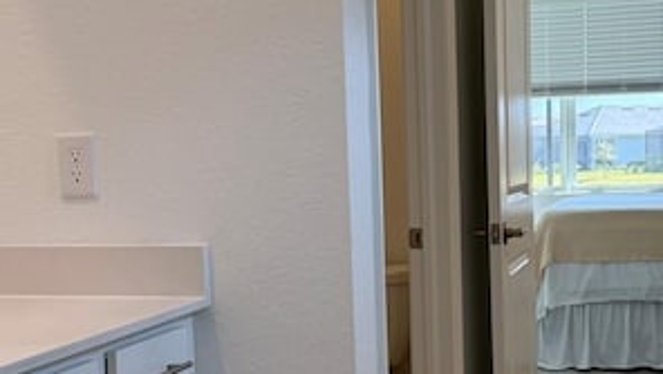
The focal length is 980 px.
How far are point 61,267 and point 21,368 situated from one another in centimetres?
56

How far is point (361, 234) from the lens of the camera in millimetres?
1681

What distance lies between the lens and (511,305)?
2.71m

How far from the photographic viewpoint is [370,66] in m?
1.76

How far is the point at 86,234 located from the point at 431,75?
1.05m

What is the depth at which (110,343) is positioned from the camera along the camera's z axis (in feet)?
4.67

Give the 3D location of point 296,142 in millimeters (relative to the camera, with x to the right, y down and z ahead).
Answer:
(-56, -74, 1653)

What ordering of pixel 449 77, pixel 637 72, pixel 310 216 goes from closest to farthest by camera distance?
pixel 310 216 → pixel 449 77 → pixel 637 72

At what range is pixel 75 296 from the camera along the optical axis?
5.76 ft

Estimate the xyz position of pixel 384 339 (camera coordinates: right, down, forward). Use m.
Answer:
(0.10, 0.28, 1.80)

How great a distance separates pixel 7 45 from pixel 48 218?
31 centimetres

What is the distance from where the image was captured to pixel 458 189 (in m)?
2.53

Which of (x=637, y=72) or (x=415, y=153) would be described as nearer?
(x=415, y=153)

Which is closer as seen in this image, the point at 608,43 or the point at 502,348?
the point at 502,348

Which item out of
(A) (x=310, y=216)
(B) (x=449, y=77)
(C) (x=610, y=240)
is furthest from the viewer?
(C) (x=610, y=240)

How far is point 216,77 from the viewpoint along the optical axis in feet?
5.56

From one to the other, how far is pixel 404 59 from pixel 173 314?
114cm

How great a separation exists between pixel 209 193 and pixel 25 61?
0.41 meters

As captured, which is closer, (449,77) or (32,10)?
(32,10)

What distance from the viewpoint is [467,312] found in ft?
8.82

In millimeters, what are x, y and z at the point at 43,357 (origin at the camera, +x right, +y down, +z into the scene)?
(-359, 215, 1266)

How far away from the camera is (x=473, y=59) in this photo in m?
2.87
